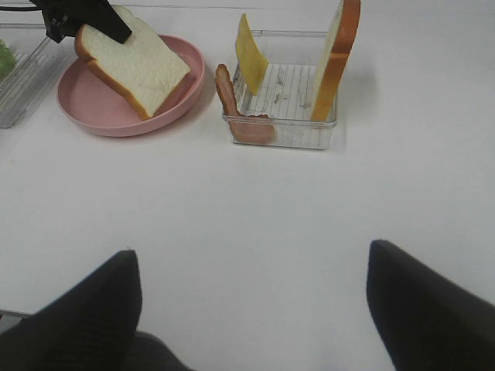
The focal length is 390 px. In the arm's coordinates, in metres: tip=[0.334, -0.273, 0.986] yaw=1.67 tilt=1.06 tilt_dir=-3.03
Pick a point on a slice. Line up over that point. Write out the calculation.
Slice: pixel (135, 65)
Going straight down, the gripper lands: below the image
Gap right in the image ≈ -0.143 m
Gap up in the image ≈ 0.378 m
Image right, in the arm's axes = (cos(yaw), sin(yaw)) = (cos(1.67), sin(1.67)) = (-0.099, 0.995)
Image up, in the arm's axes = (-sin(yaw), cos(yaw)) = (-0.995, -0.099)
Move = gap right * image right + gap up * image up = -0.143 * (-0.099, 0.995) + 0.378 * (-0.995, -0.099) = (-0.362, -0.180) m
Goal = tip + move = (0.334, -0.273) + (-0.362, -0.180) = (-0.028, -0.453) m
Length of the move = sqrt((-0.362)^2 + (-0.180)^2) = 0.404 m
Lined up before moving (within 0.02 m)? 0.404 >= 0.02, so no
